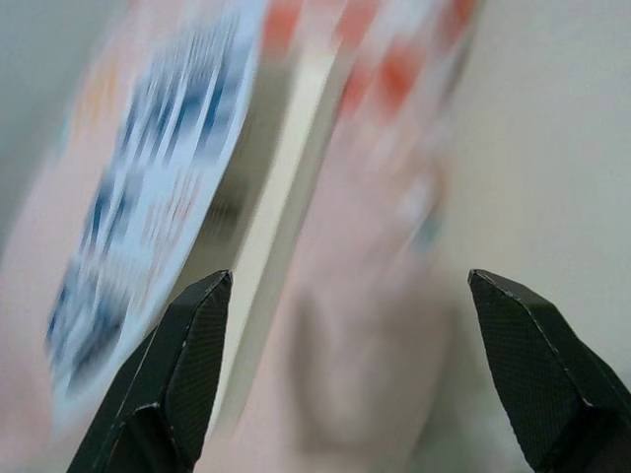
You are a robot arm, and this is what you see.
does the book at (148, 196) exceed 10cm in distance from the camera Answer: yes
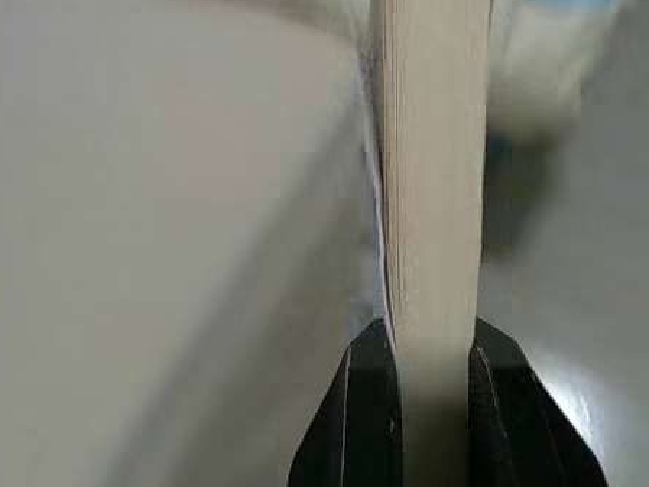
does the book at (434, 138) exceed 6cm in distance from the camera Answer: yes
